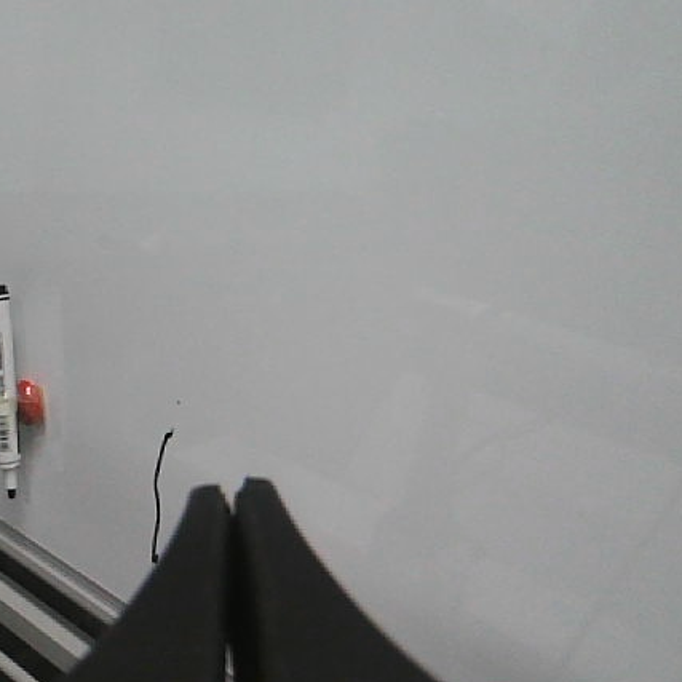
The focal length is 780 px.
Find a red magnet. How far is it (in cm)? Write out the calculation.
Location: (29, 392)
Edges: (31, 380), (31, 424)
Size in pixels = 424 - 380 = 44 px
Physical size ≈ 2.7 cm
Distance from the camera = focal length × physical size / size in pixels = 780 × 2.7 / 44 = 47.9 cm
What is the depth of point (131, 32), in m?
0.406
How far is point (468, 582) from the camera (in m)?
0.336
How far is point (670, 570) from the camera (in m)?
0.287
